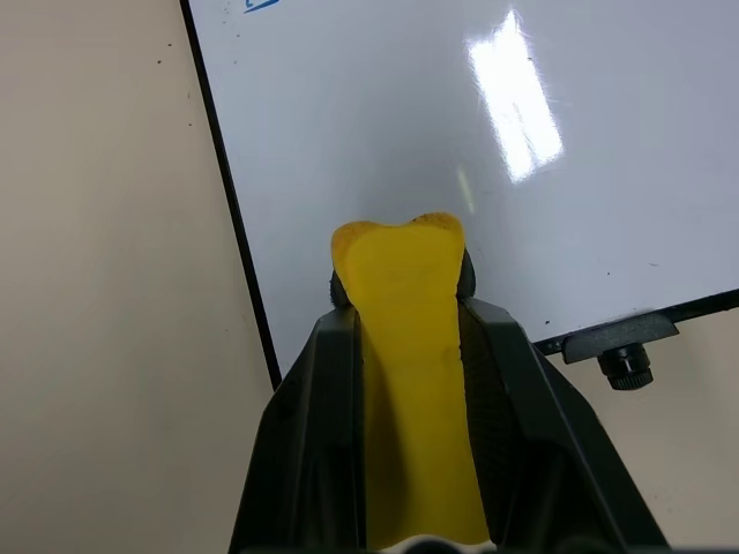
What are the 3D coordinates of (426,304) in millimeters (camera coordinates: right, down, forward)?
(12, 5, 90)

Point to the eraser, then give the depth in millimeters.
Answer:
[411,345], 87 millimeters

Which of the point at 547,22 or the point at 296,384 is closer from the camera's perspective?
the point at 296,384

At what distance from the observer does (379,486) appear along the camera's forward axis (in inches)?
3.20

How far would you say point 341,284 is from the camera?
0.317 feet

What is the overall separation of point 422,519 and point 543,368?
3.5 cm

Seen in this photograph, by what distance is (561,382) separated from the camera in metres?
0.068

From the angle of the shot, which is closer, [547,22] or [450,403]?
[450,403]

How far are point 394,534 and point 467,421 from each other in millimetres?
23

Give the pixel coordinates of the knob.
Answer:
(626, 366)

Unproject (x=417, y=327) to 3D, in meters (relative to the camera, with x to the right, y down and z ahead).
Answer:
(0.010, 0.010, 0.088)

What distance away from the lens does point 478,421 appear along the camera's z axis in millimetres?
77

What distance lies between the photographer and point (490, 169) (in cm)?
15.5

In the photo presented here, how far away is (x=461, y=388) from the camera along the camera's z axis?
0.280 feet

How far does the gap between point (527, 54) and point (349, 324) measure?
0.124 meters

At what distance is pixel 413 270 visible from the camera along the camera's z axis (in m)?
0.092

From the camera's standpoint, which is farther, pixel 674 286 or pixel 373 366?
pixel 674 286

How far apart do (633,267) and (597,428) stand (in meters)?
0.090

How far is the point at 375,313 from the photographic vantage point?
8.9 centimetres
